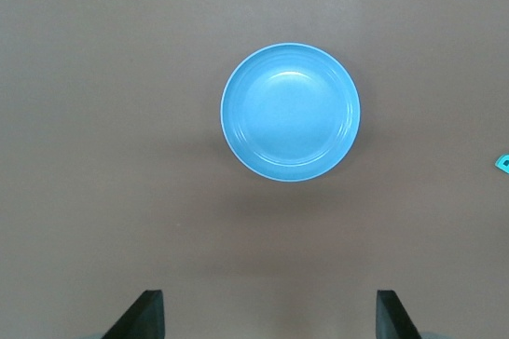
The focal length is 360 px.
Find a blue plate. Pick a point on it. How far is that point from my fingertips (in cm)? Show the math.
Where the fingertips would meet: pixel (271, 297), depth ≈ 16.4 cm
Blue plate: pixel (289, 105), depth ≈ 52.6 cm
Ahead = object depth - fingertip depth = 52.6 - 16.4 = 36.2 cm
Right of the fingertips ≈ 0.4 cm
Down from the fingertips ≈ -14.3 cm
Total distance = sqrt(ahead^2 + right^2 + down^2) = sqrt(36.2^2 + 0.4^2 + (-14.3)^2) = 38.9 cm
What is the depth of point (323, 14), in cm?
50.0
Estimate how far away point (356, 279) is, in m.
0.61
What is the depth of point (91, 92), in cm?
52.0
